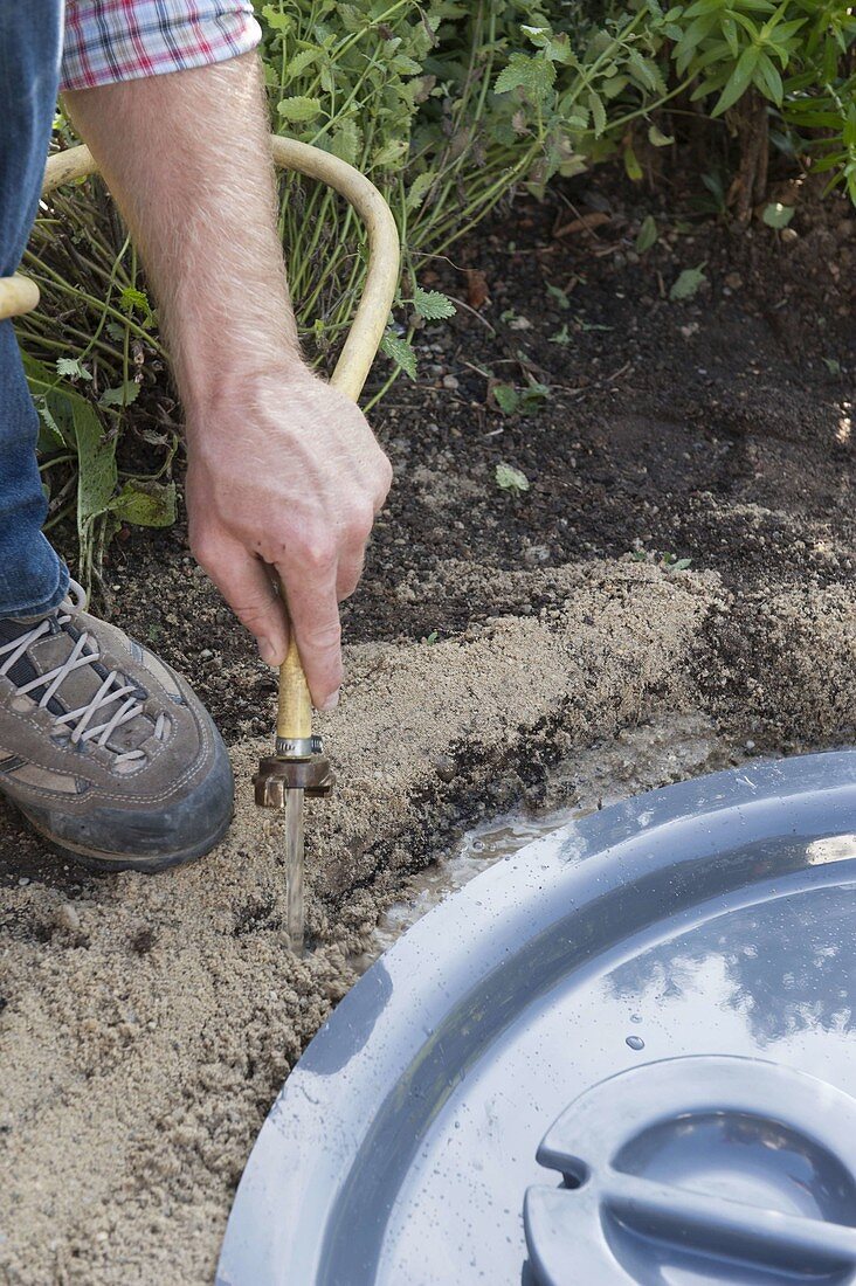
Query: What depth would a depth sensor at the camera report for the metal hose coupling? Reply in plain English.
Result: That's 897mm.
